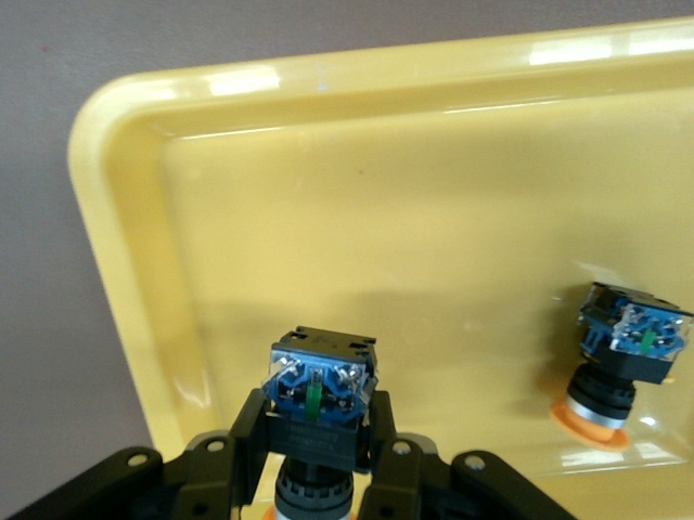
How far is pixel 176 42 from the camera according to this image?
17.7cm

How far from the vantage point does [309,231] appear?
20.4 cm

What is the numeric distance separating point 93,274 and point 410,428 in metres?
0.189

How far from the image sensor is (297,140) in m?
0.190

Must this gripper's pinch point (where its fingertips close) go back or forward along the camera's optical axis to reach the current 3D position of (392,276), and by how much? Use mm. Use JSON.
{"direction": "forward", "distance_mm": 48}

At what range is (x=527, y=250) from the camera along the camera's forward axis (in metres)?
0.210

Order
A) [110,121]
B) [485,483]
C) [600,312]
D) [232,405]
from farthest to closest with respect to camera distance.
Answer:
[232,405] > [600,312] > [110,121] > [485,483]

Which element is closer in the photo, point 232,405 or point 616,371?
point 616,371

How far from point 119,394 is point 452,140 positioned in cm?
22.1

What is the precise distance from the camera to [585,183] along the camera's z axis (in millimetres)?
200

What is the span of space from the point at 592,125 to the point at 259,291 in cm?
17.7

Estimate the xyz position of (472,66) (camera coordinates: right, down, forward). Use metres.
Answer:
(0.048, -0.077, 0.164)

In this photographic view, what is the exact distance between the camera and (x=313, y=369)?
136 mm

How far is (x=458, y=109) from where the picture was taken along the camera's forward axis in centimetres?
18.7

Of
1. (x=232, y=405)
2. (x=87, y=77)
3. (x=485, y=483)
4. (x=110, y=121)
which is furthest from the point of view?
(x=232, y=405)

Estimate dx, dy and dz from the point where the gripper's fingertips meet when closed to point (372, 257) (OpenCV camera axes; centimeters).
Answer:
(2.2, -6.2, 4.5)

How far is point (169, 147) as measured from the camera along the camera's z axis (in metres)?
0.188

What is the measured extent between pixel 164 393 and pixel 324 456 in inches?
4.17

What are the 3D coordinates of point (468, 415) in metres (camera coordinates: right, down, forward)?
(0.068, 0.088, 0.240)

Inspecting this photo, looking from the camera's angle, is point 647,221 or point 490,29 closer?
point 490,29

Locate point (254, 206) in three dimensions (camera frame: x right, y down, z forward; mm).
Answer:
(-45, -26, 199)

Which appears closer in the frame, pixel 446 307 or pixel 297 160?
pixel 297 160

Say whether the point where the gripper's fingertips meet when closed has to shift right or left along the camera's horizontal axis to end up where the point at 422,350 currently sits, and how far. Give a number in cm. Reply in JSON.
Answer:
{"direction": "right", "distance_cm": 5.0}

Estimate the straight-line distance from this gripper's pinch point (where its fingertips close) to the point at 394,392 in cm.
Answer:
7.9

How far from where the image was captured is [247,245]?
0.674 ft

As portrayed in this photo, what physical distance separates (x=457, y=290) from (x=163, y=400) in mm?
156

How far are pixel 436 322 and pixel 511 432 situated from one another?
0.088m
